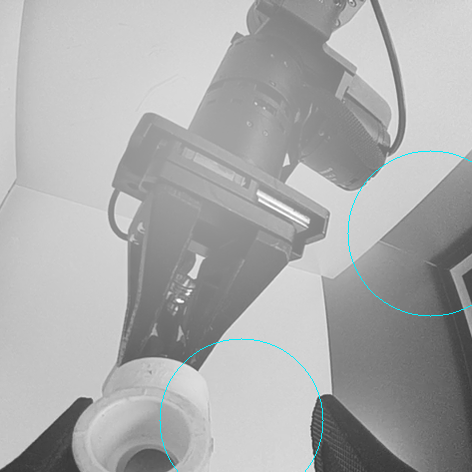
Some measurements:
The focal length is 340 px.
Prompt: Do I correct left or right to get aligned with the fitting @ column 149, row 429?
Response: Left.

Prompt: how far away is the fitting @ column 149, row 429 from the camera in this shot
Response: Approx. 8.6 cm.

